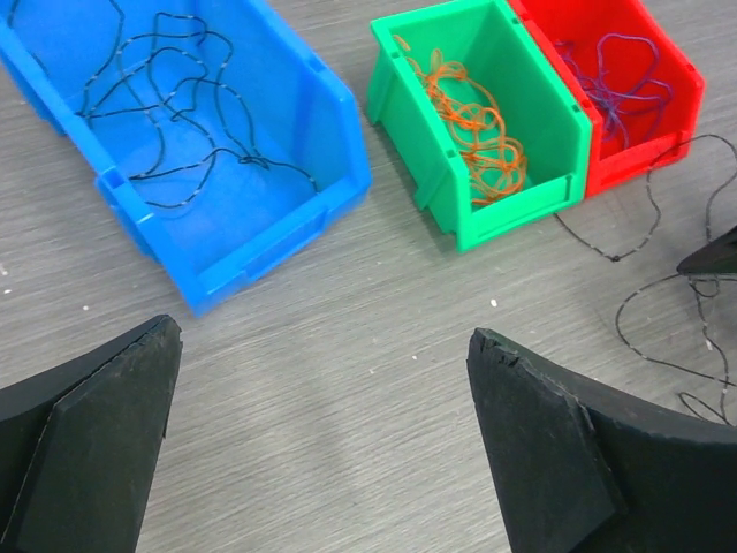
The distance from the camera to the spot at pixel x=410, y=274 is 39.6 cm.
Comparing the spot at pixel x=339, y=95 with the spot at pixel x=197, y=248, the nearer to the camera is the spot at pixel x=339, y=95.
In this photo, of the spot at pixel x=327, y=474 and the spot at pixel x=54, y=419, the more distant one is the spot at pixel x=327, y=474.
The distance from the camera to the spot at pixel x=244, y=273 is 32.1 cm.
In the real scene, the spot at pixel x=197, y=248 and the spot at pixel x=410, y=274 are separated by 16.5 cm, point to point.
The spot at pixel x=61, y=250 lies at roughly 34.8 cm from the camera.
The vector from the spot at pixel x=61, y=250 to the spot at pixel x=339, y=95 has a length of 23.1 cm.
